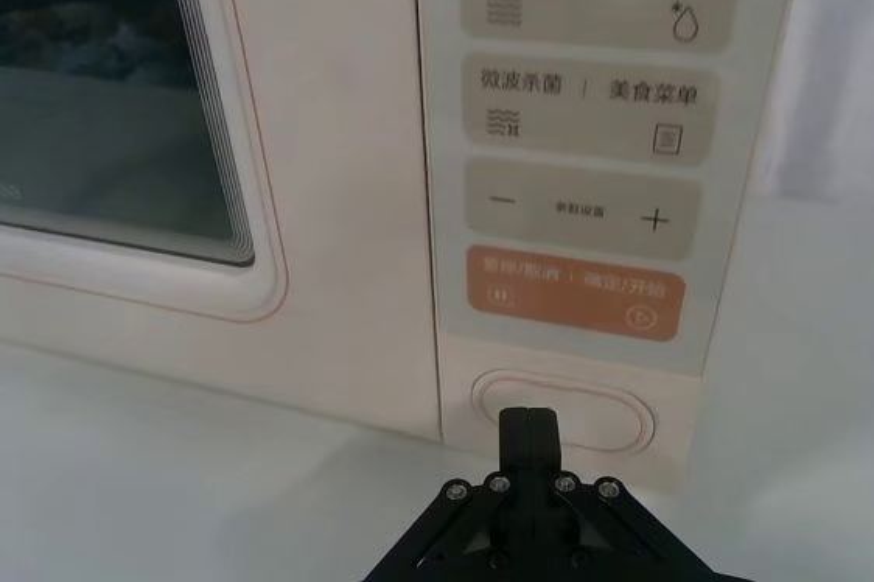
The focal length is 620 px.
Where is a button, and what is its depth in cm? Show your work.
Location: (602, 419)
Opposite edges: (473, 389), (653, 432)
Size in pixels = √((653 - 473)² + (432 - 389)²) = 185 px
True size ≈ 5.6 cm
Depth = focal length · true size / size in pixels = 620 · 5.6 / 185 = 18.8 cm
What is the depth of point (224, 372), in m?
0.225
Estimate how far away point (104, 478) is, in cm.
21.3
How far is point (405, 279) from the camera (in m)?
0.178
